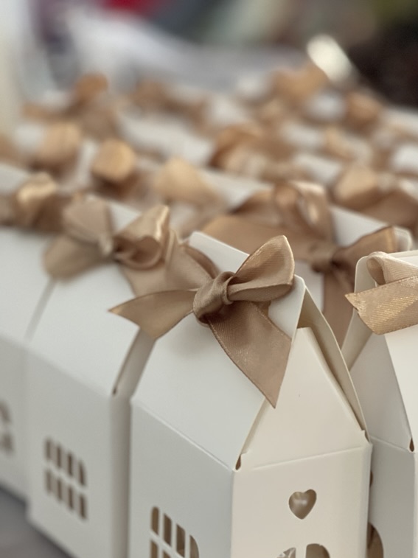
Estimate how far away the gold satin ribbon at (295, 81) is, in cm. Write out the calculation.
Edges: (272, 96), (316, 65)
Real size: about 5.5 cm
Apparent size = sqrt((316 - 272)^2 + (96 - 65)^2) = 54 px
Focal length: about 1400 px
Depth = focal length * real size / apparent size = 1400 * 5.5 / 54 = 142.6 cm
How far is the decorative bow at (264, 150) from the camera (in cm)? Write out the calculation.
Edges: (211, 154), (308, 175)
Real size: about 6.9 cm
Apparent size = sqrt((308 - 211)^2 + (175 - 154)^2) = 99 px
Depth = focal length * real size / apparent size = 1400 * 6.9 / 99 = 97.6 cm
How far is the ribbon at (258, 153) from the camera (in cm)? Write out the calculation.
Edges: (211, 153), (308, 174)
Real size: about 6.9 cm
Apparent size = sqrt((308 - 211)^2 + (174 - 153)^2) = 99 px
Depth = focal length * real size / apparent size = 1400 * 6.9 / 99 = 97.6 cm
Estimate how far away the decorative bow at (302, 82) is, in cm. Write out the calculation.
Edges: (273, 96), (315, 65)
Real size: about 5.4 cm
Apparent size = sqrt((315 - 273)^2 + (96 - 65)^2) = 52 px
Depth = focal length * real size / apparent size = 1400 * 5.4 / 52 = 145.4 cm
